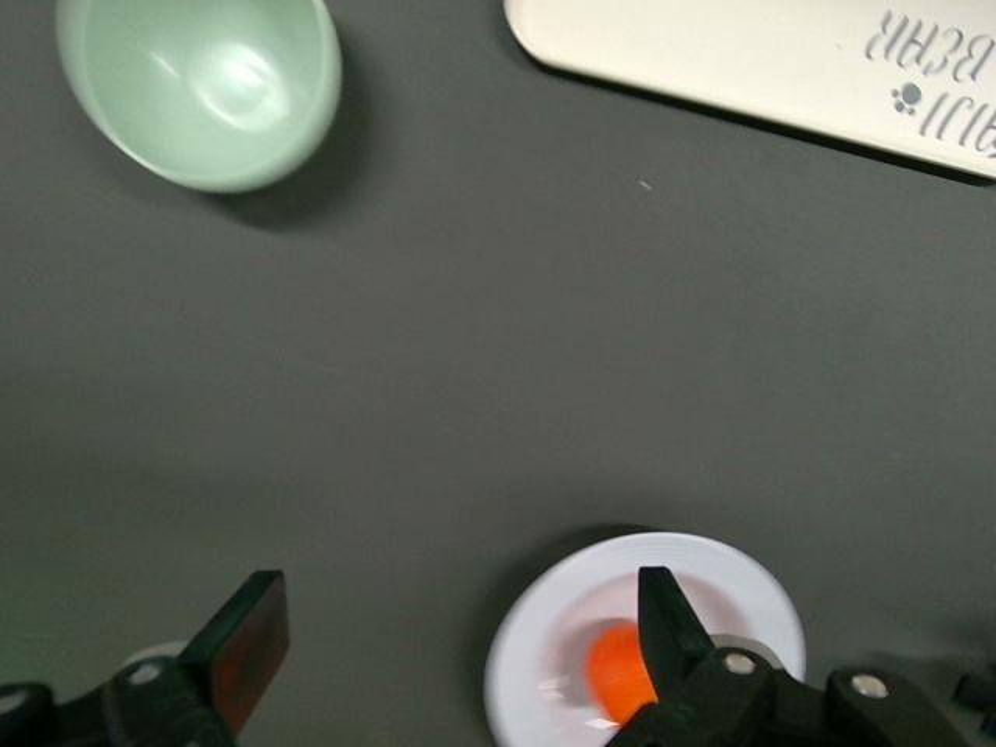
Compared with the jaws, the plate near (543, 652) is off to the right.
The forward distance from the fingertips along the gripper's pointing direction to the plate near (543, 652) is 24 cm.
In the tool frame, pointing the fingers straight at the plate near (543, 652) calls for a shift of 4 cm right and 15 cm down.
